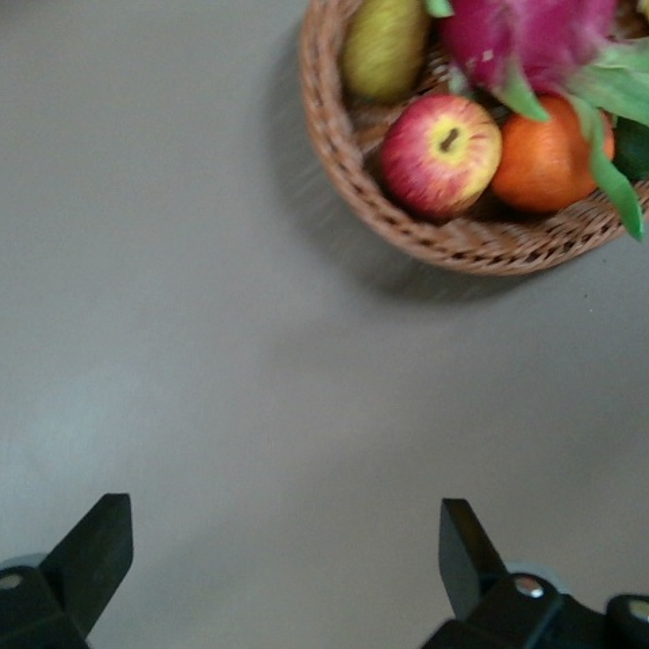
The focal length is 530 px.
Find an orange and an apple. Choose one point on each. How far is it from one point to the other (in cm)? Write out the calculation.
Orange: pixel (545, 172), depth ≈ 31.3 cm
Apple: pixel (442, 142), depth ≈ 30.7 cm
Difference across the image ≈ 6.5 cm
Depth difference = 31.3 − 30.7 = 0.6 cm
Distance = √(difference across the image² + depth difference²) = √(6.5² + 0.6²) = 6.5 cm
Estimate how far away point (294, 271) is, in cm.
37.5
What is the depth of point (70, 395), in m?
0.36
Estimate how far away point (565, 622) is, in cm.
9.9
